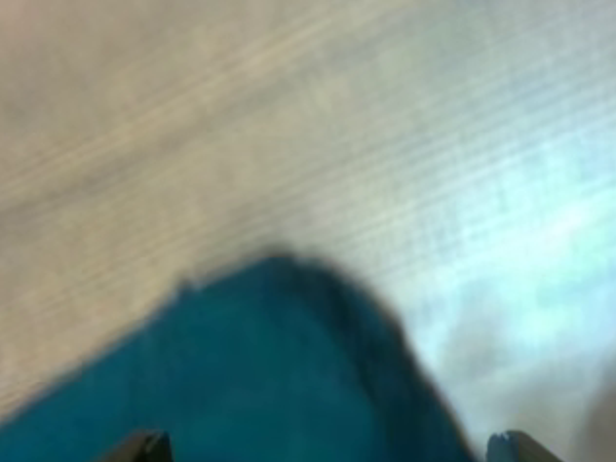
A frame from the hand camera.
<question>In the actual world, the spot at pixel x=396, y=236 is how far from the spot at pixel x=328, y=69?</question>
<answer>Around 0.061 m.</answer>
<question>From this vantage point, how far off is the spot at pixel x=328, y=69?</question>
<answer>Around 0.209 m.</answer>
<question>Depth reading at the spot at pixel x=488, y=80?</question>
<answer>Around 0.184 m.</answer>
<question>Compute the depth of the spot at pixel x=106, y=0 in camera coordinates.</question>
<answer>Around 0.261 m.</answer>
<question>does the spot at pixel x=386, y=217 sit further than 0.1 m away from the lens
(Y/N)</question>
<answer>Y.</answer>
<question>distance from camera to the spot at pixel x=410, y=377?</question>
<answer>Around 0.187 m.</answer>
<question>From the camera, how far is the spot at pixel x=396, y=236?</question>
<answer>Around 0.193 m.</answer>
<question>Could you estimate how far the spot at pixel x=496, y=84 is from the camera?</question>
<answer>Around 0.183 m.</answer>
